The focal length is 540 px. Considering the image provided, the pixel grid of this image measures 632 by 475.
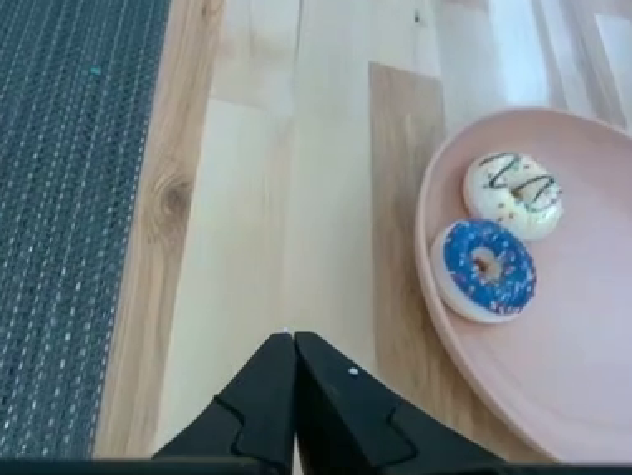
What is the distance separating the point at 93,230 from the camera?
0.726ft

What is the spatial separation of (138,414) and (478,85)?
28.5 centimetres

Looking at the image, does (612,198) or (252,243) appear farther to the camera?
(612,198)

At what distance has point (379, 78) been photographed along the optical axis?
0.33 metres

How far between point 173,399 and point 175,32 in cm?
19.8

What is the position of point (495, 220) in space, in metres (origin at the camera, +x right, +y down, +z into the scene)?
(0.089, -0.008, 0.285)

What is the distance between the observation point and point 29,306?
0.20 meters

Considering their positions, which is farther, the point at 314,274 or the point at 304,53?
the point at 304,53

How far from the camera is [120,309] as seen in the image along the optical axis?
0.685 ft

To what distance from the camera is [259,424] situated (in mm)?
66

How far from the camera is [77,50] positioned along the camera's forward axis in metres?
0.26

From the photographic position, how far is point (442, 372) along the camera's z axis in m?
0.25

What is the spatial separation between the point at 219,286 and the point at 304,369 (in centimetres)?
15.0

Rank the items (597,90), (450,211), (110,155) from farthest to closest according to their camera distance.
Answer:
(597,90) > (450,211) > (110,155)

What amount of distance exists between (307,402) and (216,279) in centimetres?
15.4

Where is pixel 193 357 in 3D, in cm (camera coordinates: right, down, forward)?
(-5.0, 4.8, 21.0)

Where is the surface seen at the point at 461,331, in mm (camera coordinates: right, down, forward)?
(67, 44, 259)

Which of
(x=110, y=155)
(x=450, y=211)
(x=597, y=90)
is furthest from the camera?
(x=597, y=90)

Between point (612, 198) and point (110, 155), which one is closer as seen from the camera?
point (110, 155)

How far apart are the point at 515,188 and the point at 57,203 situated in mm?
224

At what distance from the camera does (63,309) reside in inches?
7.89

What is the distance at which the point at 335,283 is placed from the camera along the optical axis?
0.25 m

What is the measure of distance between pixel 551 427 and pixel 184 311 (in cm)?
17.2
